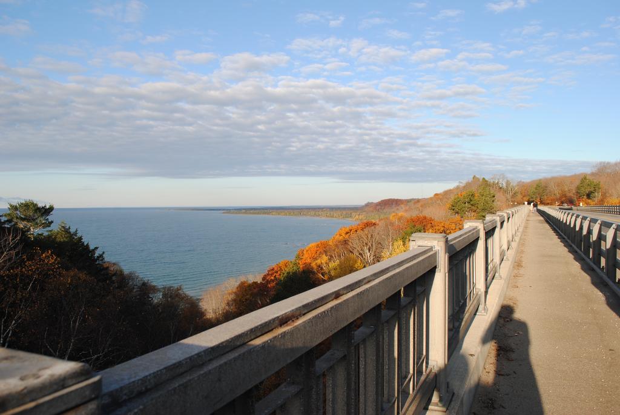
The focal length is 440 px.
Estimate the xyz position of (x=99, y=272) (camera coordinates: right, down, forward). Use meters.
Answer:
(-18.30, 5.69, 38.28)

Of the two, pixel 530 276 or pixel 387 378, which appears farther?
pixel 530 276

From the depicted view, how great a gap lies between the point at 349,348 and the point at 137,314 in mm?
40691

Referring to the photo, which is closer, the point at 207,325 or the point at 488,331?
the point at 488,331

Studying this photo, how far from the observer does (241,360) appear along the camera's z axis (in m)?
1.10

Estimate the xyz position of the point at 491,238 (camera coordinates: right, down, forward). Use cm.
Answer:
(322, 55, 780)

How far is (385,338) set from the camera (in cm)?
246

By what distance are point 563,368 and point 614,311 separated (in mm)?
2757

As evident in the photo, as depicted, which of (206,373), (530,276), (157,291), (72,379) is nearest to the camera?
(72,379)

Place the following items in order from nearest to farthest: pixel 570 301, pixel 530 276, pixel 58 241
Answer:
pixel 570 301
pixel 530 276
pixel 58 241

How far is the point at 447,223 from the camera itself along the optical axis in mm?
48688

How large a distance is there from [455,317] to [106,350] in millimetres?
25349

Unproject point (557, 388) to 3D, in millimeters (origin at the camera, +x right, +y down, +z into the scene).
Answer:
(2310, 1687, 4102)

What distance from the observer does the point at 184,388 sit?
922mm

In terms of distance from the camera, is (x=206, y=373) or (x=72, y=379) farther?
(x=206, y=373)

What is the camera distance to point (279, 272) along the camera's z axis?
42125mm

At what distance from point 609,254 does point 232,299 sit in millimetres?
38771

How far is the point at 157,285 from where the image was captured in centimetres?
5384

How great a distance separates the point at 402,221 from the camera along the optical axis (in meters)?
54.4

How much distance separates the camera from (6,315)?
2575 cm

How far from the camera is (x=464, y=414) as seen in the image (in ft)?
11.7

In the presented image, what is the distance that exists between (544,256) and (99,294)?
30041mm

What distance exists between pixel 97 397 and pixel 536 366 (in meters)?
4.95
